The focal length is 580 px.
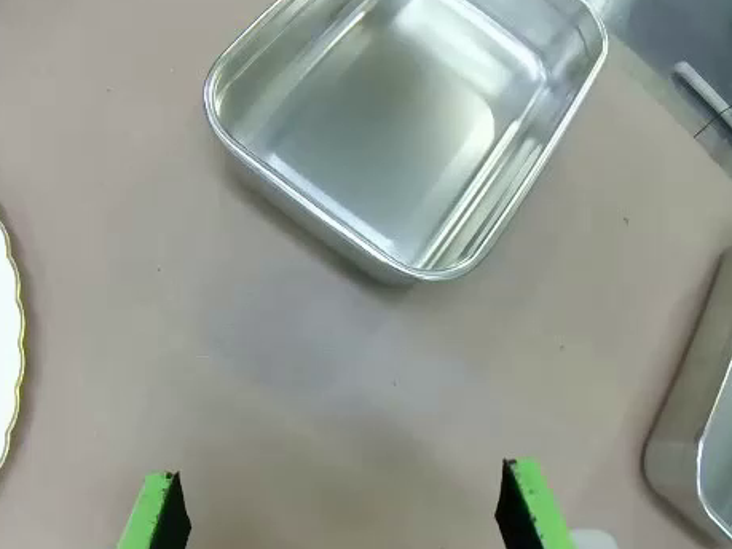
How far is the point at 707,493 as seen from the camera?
11.02 inches

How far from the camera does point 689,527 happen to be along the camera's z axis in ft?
0.895

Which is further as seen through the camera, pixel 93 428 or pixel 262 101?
pixel 262 101

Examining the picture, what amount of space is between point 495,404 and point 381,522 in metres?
0.076

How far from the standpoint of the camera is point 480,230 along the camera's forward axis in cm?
24.0

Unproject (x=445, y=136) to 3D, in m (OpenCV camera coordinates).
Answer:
(0.040, -0.069, 0.282)

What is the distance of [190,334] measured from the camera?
0.238 meters

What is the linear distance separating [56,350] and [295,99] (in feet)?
0.527

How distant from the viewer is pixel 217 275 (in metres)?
0.246

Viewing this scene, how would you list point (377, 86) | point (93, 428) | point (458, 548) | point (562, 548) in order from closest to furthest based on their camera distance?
point (562, 548), point (93, 428), point (458, 548), point (377, 86)

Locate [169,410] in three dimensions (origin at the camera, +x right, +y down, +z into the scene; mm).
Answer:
(-83, 57, 229)

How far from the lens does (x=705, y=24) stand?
1.606 meters

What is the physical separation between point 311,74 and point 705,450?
299mm

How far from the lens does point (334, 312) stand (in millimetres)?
254

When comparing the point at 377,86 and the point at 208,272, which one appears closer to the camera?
the point at 208,272

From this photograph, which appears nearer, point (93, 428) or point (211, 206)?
point (93, 428)

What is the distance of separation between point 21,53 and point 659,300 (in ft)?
1.202

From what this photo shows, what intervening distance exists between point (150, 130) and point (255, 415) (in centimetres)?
14.1

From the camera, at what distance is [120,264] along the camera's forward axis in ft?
0.779

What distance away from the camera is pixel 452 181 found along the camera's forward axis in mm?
276

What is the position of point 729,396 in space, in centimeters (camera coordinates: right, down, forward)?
(22.1, 6.8, 29.4)

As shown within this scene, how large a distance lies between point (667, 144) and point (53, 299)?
0.349 metres

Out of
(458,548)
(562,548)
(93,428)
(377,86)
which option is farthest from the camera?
(377,86)
